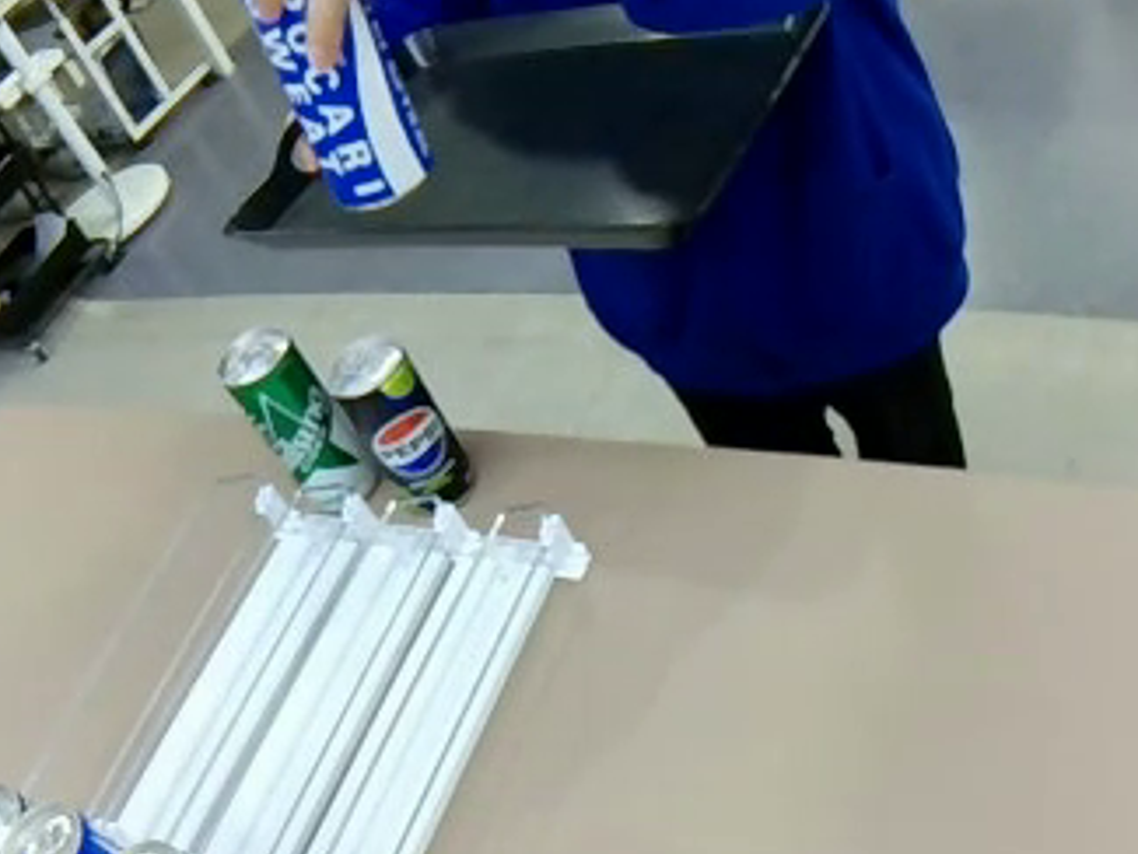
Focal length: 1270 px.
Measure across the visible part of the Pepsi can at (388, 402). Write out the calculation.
Real span ≈ 12.2 cm
Opposite edges: (348, 344), (456, 499)
Span in the image = sqrt((456 - 348)^2 + (499 - 344)^2) = 189 px
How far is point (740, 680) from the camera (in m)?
0.66
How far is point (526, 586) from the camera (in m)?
0.74
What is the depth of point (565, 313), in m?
2.30
